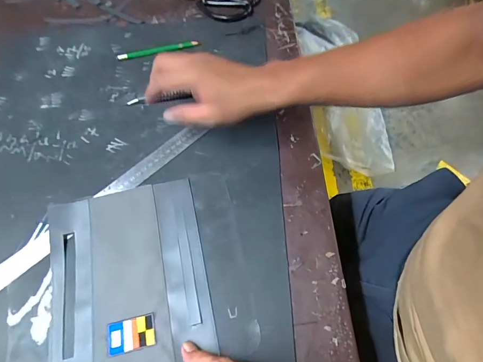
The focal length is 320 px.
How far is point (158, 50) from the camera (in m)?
0.528
